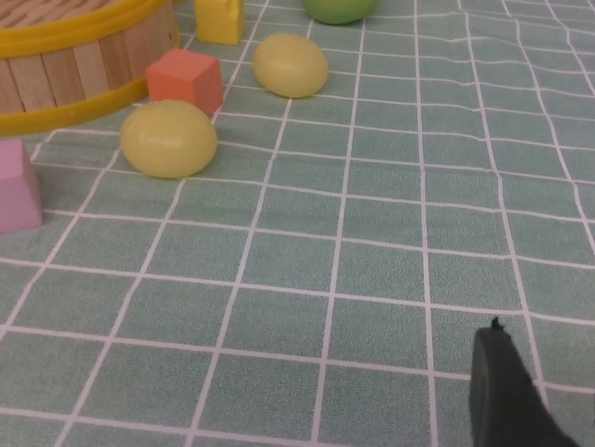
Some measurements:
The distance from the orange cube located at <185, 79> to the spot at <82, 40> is 6.6 cm.
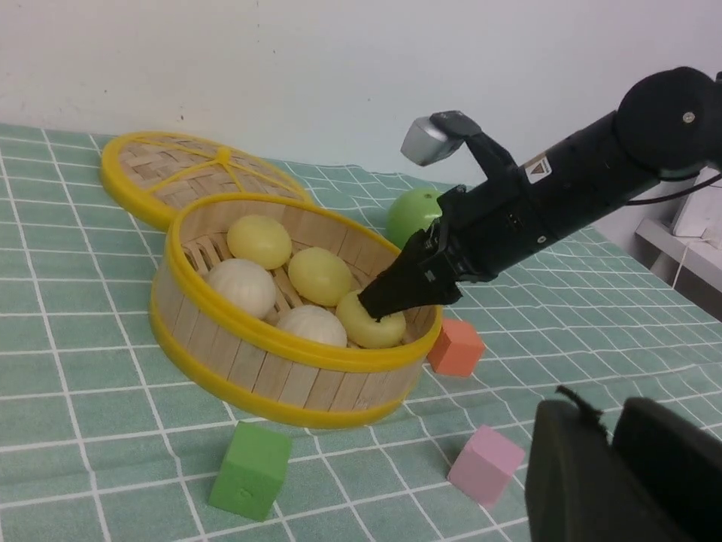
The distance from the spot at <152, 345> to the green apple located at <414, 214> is 34.2 cm.
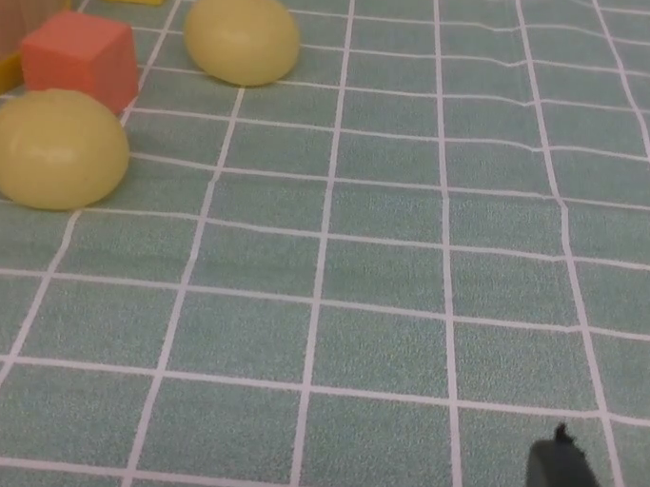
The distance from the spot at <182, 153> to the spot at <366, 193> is 8.4 cm.
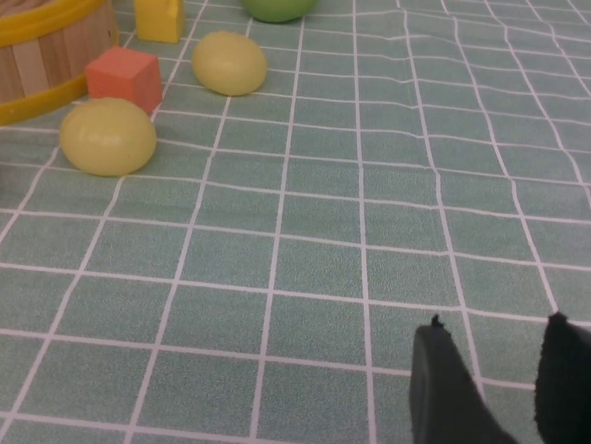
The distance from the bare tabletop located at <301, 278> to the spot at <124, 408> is 10.3 cm.
